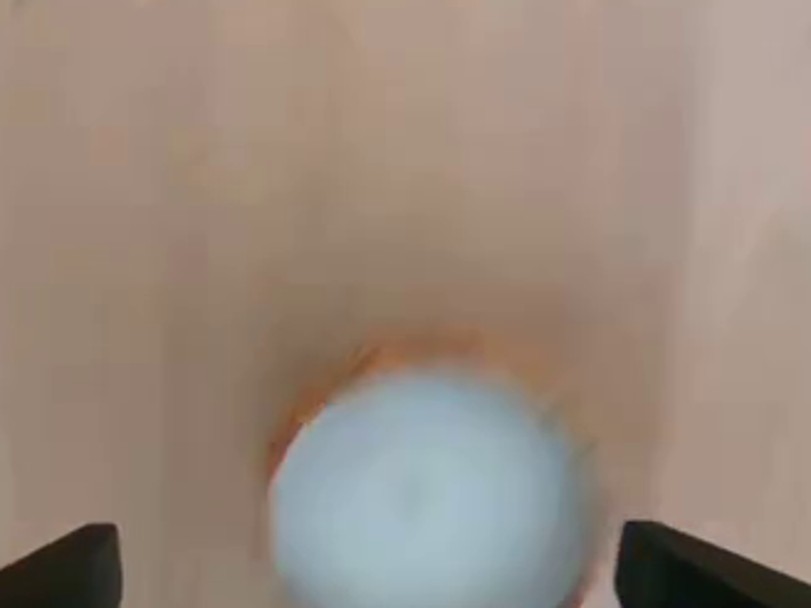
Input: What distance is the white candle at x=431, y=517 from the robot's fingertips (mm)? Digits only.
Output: 37
